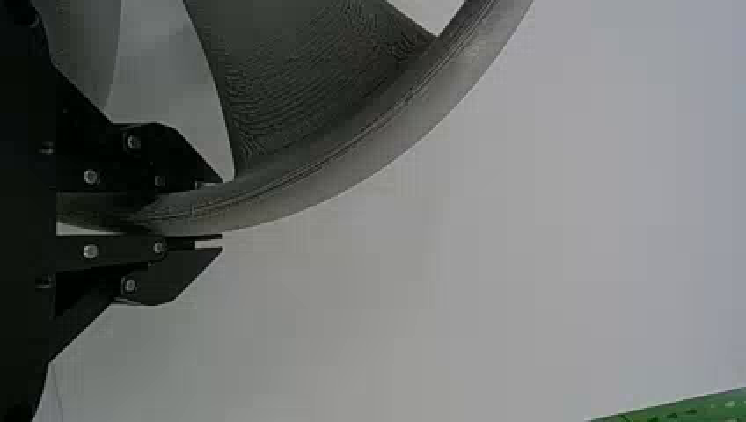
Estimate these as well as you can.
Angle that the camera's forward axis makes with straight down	7 deg
